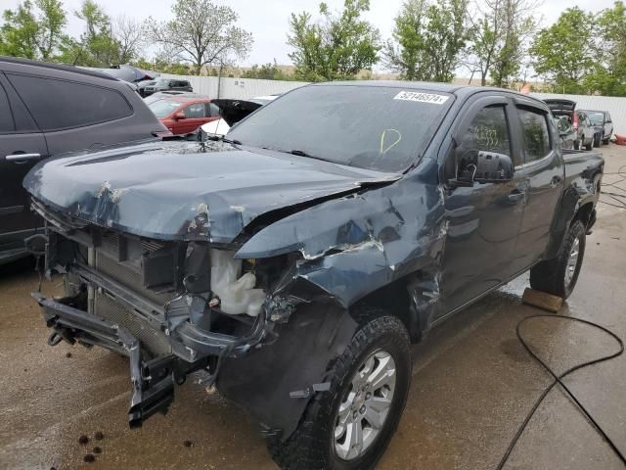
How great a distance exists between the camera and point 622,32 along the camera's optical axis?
40.4 metres

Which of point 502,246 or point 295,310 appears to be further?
point 502,246

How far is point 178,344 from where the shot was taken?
201 centimetres

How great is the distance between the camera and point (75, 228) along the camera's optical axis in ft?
7.91

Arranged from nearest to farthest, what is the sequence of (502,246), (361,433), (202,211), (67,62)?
1. (202,211)
2. (361,433)
3. (502,246)
4. (67,62)

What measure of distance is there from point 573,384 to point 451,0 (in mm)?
34987

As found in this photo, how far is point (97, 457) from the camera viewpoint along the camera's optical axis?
2.57 m

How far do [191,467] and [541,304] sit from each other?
3886mm

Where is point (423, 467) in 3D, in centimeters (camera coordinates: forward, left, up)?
(270, -57, -120)

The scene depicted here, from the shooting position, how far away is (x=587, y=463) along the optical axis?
287 cm

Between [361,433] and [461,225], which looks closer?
[361,433]

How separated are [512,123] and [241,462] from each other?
2.89m

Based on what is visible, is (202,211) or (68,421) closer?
(202,211)

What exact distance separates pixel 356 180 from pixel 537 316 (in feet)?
10.9

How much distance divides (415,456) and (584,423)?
4.09 feet

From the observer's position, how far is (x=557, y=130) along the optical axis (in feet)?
15.0

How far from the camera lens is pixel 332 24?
37.2 m

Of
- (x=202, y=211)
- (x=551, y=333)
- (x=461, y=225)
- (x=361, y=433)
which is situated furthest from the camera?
(x=551, y=333)

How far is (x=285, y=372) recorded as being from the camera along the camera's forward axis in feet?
7.06

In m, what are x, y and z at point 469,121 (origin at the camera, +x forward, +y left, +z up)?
(3.17, -0.95, 0.69)

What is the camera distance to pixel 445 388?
11.6 feet

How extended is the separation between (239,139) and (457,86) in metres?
1.51

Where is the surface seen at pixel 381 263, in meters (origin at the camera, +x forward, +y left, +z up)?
(2.25, -0.30, -0.12)
